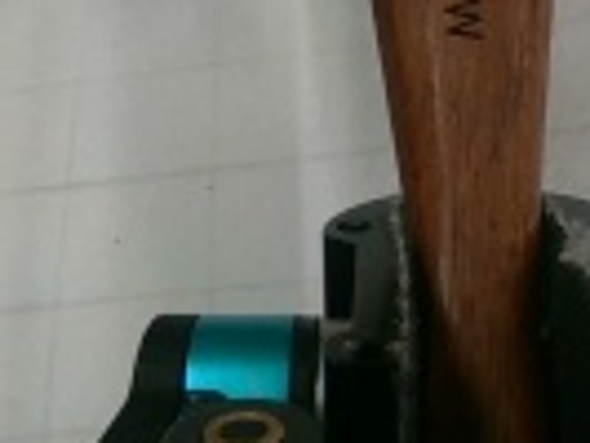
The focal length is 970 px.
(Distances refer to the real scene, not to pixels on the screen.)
Prompt: distance between pixel (295,365) and pixel (299,290)?
Response: about 64 mm

Prompt: Hey, which is nearer the camera, pixel (295,427) or pixel (241,108)?
Response: pixel (295,427)

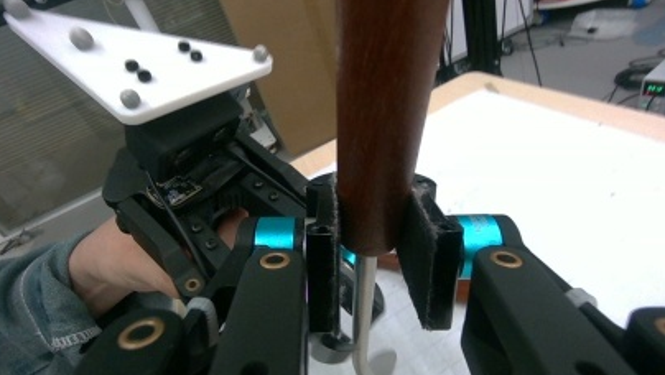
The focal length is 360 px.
Prompt: distance between pixel (4,53) and pixel (68,323)?
Response: about 2428 mm

Prompt: Hey, which is nearer the camera, pixel (68,323) or pixel (356,119)?
Response: pixel (356,119)

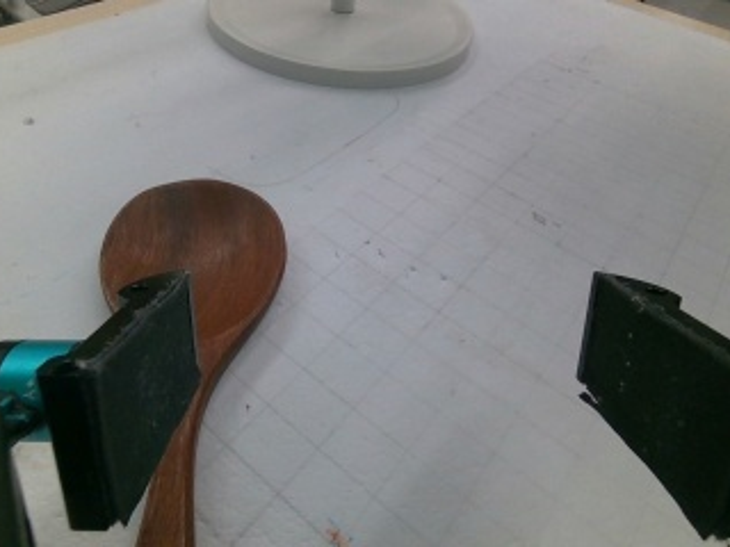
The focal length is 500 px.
Prompt: distance between pixel (226,454) and pixel (96,516)?
Response: about 99 mm

Prompt: Hey, which is nearer the camera, pixel (678,511) or pixel (445,258)?
Response: pixel (678,511)

